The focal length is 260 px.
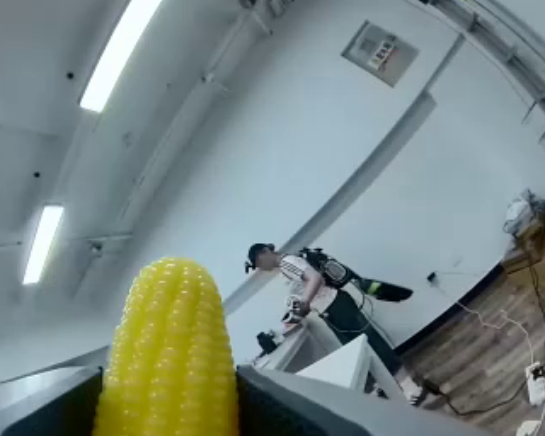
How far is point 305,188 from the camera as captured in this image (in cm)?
249.8

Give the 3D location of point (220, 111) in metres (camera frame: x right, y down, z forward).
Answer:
(-0.513, -1.186, 2.763)

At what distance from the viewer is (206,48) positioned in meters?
2.293

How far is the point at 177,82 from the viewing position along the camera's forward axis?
240.1 centimetres

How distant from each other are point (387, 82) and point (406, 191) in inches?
36.60

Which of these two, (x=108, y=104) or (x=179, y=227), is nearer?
(x=108, y=104)

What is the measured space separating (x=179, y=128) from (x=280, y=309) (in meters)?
2.212

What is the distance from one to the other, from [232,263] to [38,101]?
246.7 centimetres

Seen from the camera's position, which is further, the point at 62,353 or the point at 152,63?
the point at 62,353

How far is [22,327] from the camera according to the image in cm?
227.8

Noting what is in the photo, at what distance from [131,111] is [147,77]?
1.246 feet

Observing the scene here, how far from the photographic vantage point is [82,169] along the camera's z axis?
2.192m

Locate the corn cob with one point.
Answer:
[164, 382]

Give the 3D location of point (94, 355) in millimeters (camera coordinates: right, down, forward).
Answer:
(-2706, 2268, 3109)

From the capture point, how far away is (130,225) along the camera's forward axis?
10.254 feet

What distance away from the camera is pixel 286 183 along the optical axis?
2555 millimetres

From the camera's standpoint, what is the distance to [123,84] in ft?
6.516
